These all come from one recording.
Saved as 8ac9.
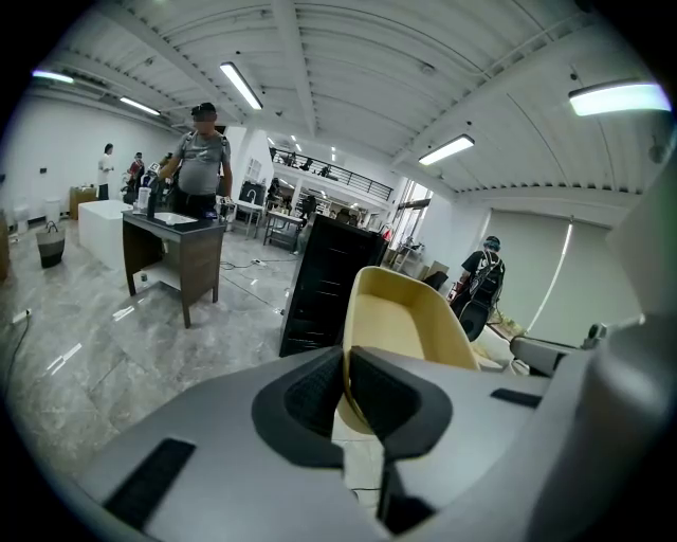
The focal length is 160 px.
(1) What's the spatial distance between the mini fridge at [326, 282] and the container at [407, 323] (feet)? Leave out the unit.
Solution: 2.8
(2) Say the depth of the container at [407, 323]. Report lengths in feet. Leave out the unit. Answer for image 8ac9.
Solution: 0.5
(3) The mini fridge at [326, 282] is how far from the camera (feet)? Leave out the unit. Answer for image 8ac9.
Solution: 3.3
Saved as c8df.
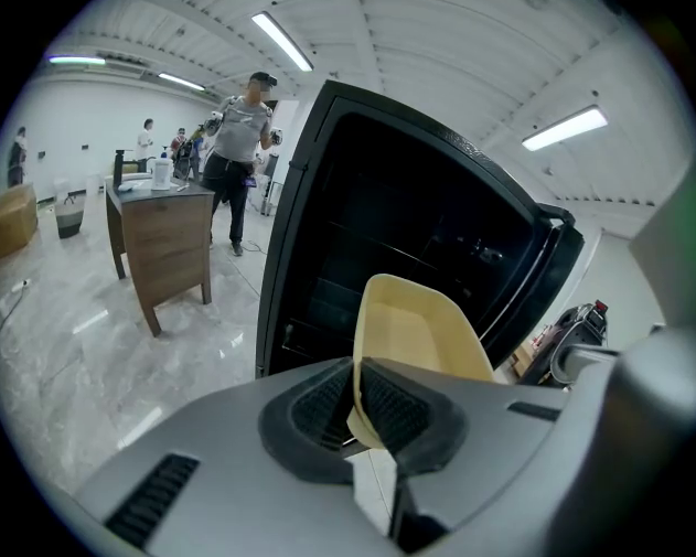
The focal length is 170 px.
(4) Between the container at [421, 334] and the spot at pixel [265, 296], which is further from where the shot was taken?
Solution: spot at pixel [265, 296]
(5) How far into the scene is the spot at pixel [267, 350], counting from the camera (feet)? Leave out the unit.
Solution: 1.0
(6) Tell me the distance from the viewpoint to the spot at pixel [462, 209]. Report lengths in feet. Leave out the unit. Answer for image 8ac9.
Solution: 10.6
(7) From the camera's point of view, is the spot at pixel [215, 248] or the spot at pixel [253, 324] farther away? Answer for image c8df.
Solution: spot at pixel [215, 248]
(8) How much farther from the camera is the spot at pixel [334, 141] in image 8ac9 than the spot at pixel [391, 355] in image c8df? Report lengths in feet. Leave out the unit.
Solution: 9.5
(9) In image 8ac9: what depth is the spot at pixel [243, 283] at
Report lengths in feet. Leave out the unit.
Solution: 6.0
